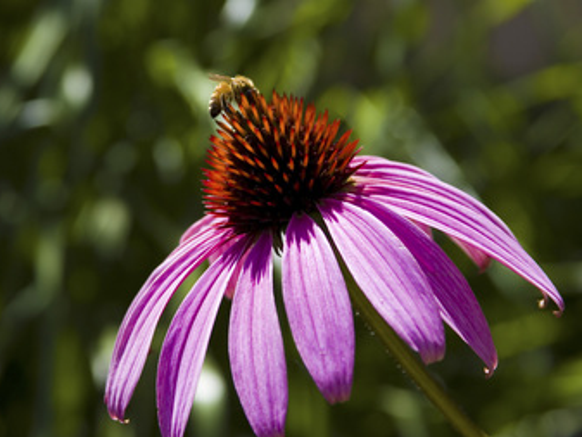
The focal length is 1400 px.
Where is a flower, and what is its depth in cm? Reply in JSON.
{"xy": [309, 235], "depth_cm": 28.7}
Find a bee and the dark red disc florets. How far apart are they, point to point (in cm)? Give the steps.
Bee: at (228, 92), depth ≈ 32.9 cm
Dark red disc florets: at (273, 163), depth ≈ 32.6 cm
Gap across the image ≈ 2.0 cm
Depth gap = 32.9 − 32.6 = 0.3 cm
Distance = √(gap across the image² + depth gap²) = √(2.0² + 0.3²) = 2.0 cm
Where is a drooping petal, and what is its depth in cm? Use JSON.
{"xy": [190, 346], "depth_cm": 27.3}
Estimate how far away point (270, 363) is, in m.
0.254
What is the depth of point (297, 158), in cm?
32.7
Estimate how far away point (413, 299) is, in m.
0.253
